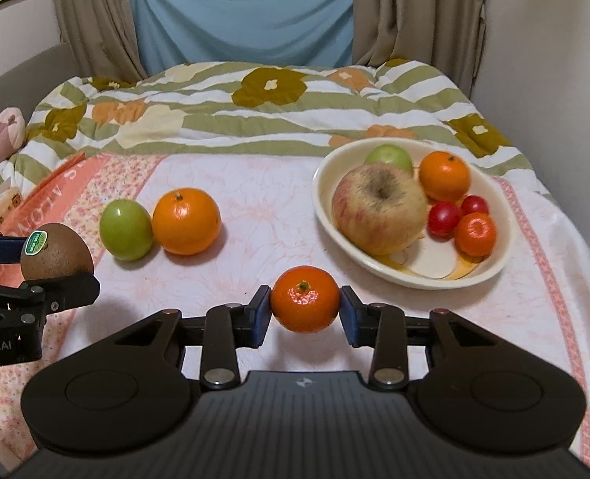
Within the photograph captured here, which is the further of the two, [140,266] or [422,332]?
[140,266]

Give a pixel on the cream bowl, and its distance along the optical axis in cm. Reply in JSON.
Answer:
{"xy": [489, 271], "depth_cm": 18.3}

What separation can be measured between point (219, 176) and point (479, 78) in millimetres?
1375

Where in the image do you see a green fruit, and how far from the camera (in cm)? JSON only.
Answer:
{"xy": [126, 230], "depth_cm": 21.5}

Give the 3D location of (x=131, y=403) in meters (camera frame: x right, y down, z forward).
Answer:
(-0.033, 0.033, 0.044)

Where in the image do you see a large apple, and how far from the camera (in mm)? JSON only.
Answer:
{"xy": [378, 209], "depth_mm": 190}

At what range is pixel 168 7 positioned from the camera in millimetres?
1006

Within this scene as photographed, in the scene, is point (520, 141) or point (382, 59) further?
point (382, 59)

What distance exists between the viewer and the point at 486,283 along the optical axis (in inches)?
8.42

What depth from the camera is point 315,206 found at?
231mm

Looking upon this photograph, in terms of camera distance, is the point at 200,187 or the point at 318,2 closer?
the point at 200,187

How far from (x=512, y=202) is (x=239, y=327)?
350mm

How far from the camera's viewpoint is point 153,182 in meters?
0.316

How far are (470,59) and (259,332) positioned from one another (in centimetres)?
148.6

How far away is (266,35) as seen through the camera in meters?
1.168

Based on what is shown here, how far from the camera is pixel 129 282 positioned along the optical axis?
0.734ft

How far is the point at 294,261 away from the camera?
23.8 cm

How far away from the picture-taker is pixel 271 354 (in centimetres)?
18.7

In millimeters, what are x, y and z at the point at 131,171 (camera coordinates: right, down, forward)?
(-219, -87, 334)

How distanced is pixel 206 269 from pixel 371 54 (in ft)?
4.021

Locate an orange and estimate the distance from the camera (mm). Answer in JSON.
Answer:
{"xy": [186, 220], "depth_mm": 217}
